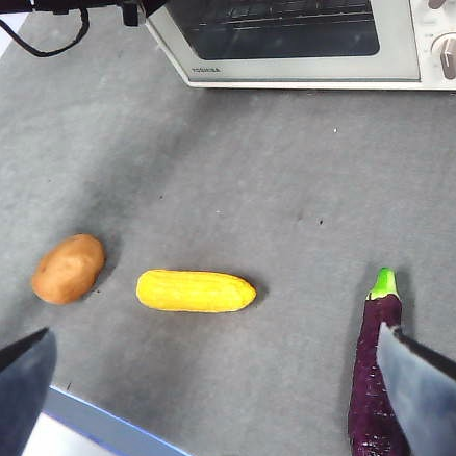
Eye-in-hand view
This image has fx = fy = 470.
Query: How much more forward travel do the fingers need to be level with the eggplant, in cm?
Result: 14.7 cm.
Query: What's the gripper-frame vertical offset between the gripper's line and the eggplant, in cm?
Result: Down by 18.5 cm.
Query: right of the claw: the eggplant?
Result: Yep.
